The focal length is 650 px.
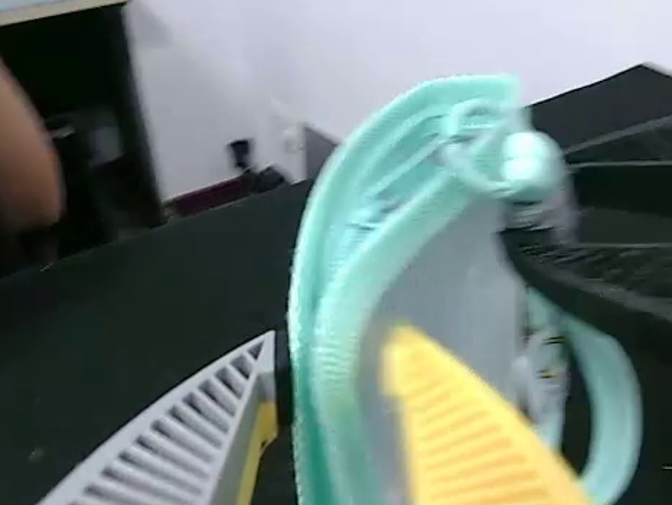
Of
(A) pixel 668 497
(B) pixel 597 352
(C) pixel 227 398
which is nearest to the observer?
(C) pixel 227 398

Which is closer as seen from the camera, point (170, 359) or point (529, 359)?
point (529, 359)

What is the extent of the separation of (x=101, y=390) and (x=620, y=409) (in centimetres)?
30.5

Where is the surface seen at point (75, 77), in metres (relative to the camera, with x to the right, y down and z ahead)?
(-0.672, -0.453, 1.671)

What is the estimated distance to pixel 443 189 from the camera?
148 millimetres

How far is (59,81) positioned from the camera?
1.663 m

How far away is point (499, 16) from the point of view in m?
0.993

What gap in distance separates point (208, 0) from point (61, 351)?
1.555 meters

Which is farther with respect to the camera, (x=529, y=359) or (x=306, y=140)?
(x=306, y=140)

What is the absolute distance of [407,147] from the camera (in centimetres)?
15.1

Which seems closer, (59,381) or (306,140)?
(59,381)

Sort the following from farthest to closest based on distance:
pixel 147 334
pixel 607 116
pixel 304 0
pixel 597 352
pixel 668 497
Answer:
1. pixel 304 0
2. pixel 607 116
3. pixel 147 334
4. pixel 668 497
5. pixel 597 352

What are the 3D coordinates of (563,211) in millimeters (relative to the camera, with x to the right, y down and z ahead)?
(55, -10, 162)

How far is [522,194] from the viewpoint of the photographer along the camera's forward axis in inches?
6.05

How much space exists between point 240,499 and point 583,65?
91.8 centimetres

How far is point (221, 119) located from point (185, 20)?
1.026 ft

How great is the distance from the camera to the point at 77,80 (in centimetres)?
167.8

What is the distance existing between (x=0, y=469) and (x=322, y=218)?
298 millimetres

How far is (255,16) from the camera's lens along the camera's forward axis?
1.718 meters

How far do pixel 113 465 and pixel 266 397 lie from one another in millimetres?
30

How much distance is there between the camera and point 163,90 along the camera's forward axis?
1.896 m

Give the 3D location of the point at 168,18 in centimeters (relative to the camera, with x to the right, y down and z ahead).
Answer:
(-46.2, -64.5, 178.1)

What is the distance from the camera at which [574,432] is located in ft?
1.144
